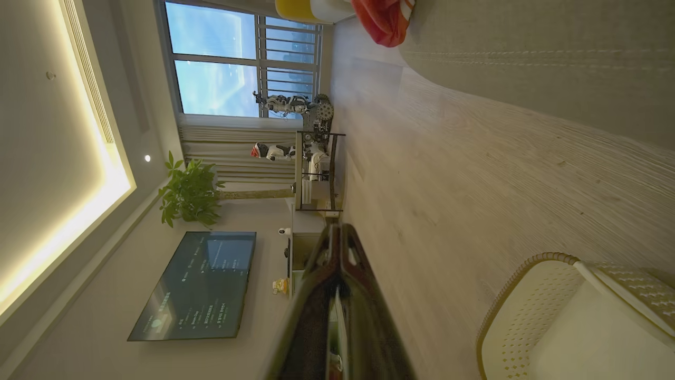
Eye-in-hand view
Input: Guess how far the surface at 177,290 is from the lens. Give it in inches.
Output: 94.3 inches
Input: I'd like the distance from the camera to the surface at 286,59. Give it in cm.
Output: 361.2 centimetres
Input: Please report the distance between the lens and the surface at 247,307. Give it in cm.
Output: 226.1 centimetres
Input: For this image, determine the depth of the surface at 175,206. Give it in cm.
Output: 338.1 centimetres
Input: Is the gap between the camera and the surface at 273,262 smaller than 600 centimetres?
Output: Yes
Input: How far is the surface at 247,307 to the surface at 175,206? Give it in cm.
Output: 189.8 centimetres
